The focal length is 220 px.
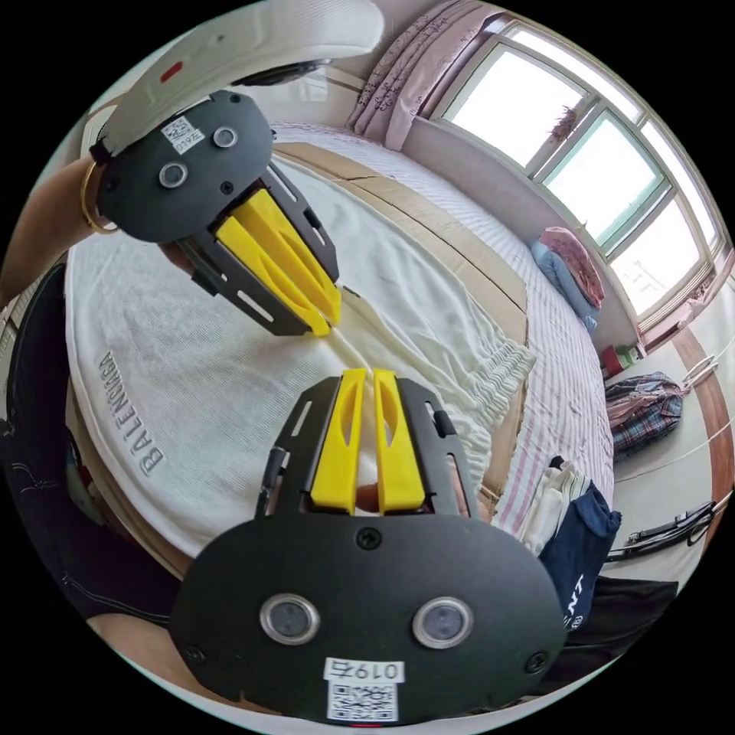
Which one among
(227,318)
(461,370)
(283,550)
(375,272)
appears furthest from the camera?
(375,272)

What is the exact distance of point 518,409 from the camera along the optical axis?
40.2 cm

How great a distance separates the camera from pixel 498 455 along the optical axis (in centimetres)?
33.0

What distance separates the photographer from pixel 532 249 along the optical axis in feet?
4.95

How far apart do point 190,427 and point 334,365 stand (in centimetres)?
19.0

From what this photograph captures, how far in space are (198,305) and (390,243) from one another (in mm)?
456

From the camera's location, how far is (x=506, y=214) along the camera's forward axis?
1651 millimetres

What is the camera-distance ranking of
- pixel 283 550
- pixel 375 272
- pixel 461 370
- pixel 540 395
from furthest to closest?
1. pixel 540 395
2. pixel 375 272
3. pixel 461 370
4. pixel 283 550

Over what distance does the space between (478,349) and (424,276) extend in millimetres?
215

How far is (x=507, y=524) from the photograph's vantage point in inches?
12.44

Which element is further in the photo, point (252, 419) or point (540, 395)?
point (540, 395)

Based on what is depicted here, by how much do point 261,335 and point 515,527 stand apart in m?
0.58

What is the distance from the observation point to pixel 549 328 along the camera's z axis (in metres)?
0.82

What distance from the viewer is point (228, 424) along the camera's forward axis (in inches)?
8.07

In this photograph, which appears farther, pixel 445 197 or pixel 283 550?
pixel 445 197

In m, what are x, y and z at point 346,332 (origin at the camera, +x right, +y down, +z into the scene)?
(-0.030, -0.058, 0.300)

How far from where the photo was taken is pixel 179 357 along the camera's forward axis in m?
0.21

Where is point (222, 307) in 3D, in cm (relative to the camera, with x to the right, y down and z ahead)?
(-21.1, -9.6, 26.3)

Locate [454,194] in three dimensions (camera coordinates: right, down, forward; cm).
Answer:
(75.6, -156.4, 140.9)

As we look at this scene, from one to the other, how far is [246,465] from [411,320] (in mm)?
329

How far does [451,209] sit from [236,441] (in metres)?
1.52

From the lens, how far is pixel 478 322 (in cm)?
45.4

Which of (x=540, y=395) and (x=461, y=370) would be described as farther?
(x=540, y=395)
